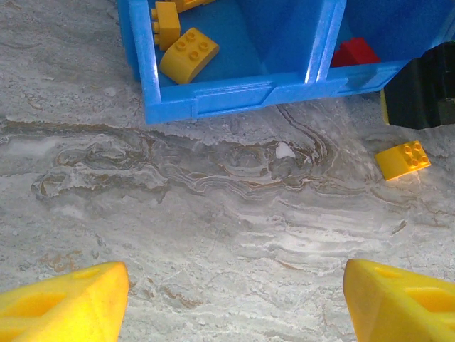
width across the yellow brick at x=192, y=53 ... 3 centimeters.
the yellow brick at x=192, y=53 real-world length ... 6 centimeters.
